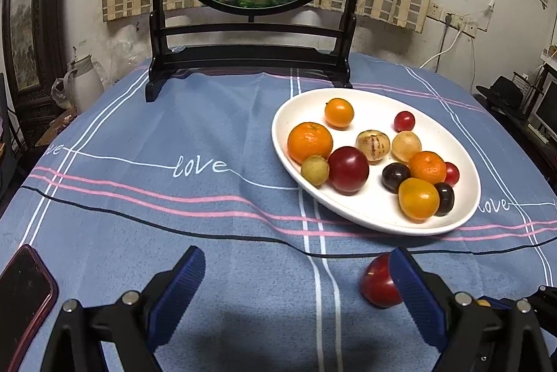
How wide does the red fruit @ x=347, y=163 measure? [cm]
approx. 3.6 cm
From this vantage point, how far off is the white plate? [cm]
approx. 22.0 cm
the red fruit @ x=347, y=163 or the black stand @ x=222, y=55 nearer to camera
the red fruit
